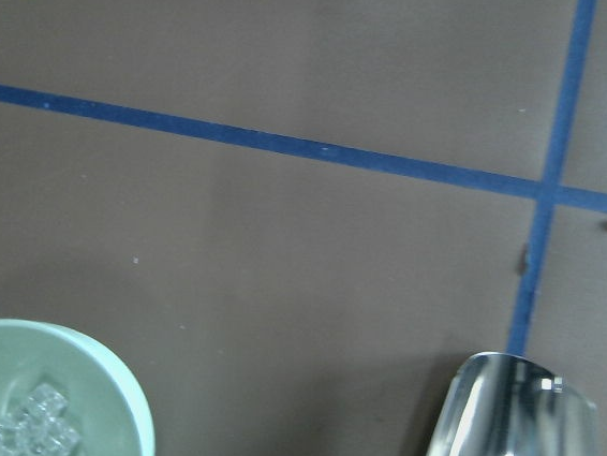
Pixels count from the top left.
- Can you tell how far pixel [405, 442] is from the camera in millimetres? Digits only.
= 270
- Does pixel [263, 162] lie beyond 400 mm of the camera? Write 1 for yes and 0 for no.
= 0
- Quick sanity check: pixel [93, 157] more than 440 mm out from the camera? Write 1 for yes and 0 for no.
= 0
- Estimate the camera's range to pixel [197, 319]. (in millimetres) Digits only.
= 278
